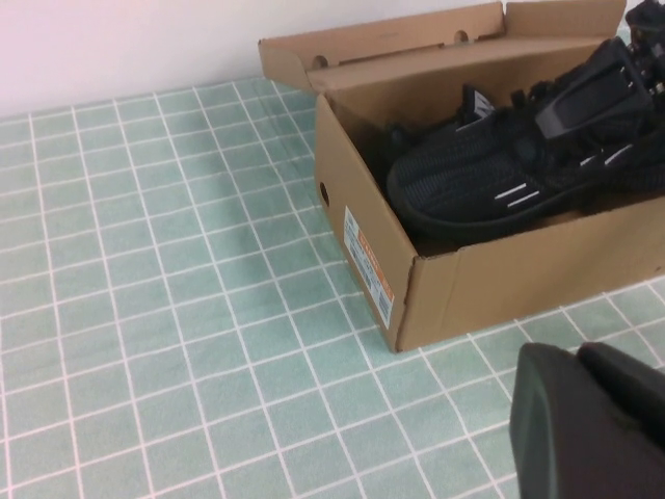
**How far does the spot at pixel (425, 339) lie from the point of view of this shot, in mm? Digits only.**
523

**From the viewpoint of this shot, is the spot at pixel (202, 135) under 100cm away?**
yep

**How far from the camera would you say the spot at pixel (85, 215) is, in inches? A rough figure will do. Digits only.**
24

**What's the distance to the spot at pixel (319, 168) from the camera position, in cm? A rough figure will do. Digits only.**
60

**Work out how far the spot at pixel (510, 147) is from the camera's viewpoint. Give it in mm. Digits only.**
497

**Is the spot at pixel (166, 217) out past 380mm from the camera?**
yep

